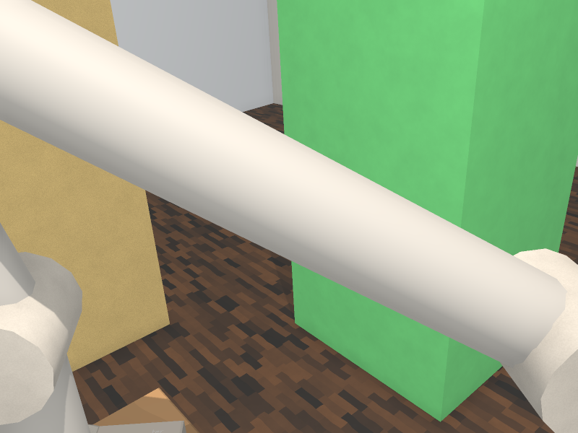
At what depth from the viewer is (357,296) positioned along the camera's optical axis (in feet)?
4.803

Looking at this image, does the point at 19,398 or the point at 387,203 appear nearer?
the point at 387,203

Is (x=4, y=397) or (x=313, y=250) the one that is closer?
(x=313, y=250)

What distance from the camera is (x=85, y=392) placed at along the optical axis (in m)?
1.536

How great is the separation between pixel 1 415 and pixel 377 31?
1024mm

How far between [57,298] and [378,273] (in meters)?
0.202

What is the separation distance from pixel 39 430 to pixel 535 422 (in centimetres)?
135.3

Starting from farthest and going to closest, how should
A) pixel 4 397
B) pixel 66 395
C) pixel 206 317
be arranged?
pixel 206 317 > pixel 66 395 > pixel 4 397

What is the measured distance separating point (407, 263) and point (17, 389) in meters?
0.227

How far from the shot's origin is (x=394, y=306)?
26.9 cm

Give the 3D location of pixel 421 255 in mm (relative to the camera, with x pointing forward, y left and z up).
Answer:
(253, -63, -19)

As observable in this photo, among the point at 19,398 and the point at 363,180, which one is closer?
the point at 363,180

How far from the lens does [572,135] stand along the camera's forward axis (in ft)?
4.451

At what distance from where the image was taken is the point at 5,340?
284mm

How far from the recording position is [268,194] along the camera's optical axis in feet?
0.785

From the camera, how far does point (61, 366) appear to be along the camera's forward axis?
12.47 inches

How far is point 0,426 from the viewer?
1.067ft

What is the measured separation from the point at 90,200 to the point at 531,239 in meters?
1.198

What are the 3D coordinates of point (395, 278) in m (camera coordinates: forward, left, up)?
(0.254, -0.051, -0.030)

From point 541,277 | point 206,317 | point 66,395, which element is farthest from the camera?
point 206,317

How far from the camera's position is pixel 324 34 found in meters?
1.242

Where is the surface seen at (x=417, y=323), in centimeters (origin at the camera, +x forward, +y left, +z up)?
(131.8, -31.9, -26.7)

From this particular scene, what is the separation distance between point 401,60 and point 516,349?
0.924 m
